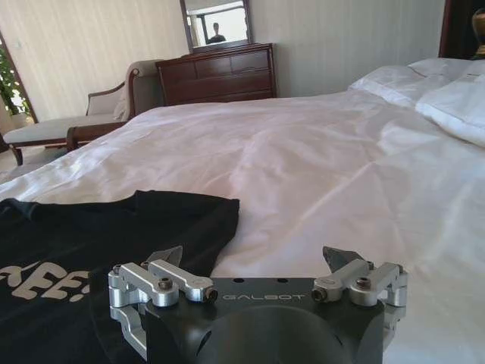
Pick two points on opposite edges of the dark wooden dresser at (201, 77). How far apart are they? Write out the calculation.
Actual span ~ 111.3 cm
Opposite edges: (162, 82), (273, 69)
Apparent span = sqrt((273 - 162)**2 + (82 - 69)**2) = 112 px
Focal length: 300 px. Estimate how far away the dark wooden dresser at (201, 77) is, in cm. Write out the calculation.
Distance = focal length * actual span / apparent span = 300 * 111.3 / 112 = 298.1 cm
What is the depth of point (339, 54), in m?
3.00
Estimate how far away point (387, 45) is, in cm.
289.2
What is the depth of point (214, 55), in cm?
277.7
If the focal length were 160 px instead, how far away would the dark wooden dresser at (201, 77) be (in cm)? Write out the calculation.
Distance = focal length * actual span / apparent span = 160 * 111.3 / 112 = 159.0 cm
